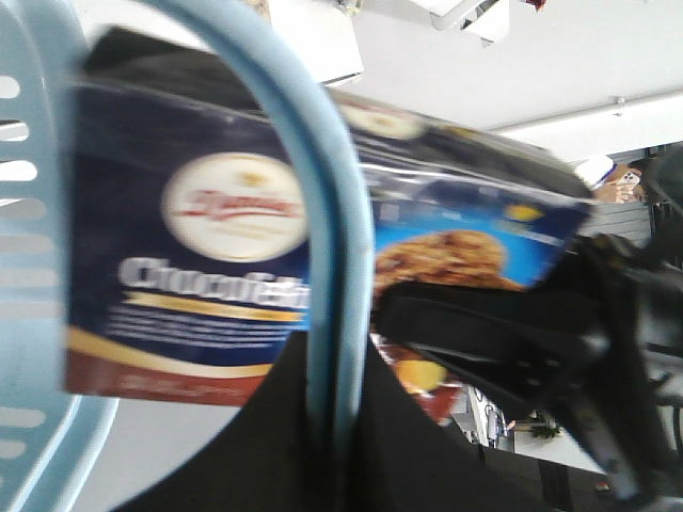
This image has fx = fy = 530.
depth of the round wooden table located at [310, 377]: Can't see any round wooden table
basket pixel: [330, 268]
nearer of the point at [40, 430] and the point at [546, 242]: The point at [546, 242]
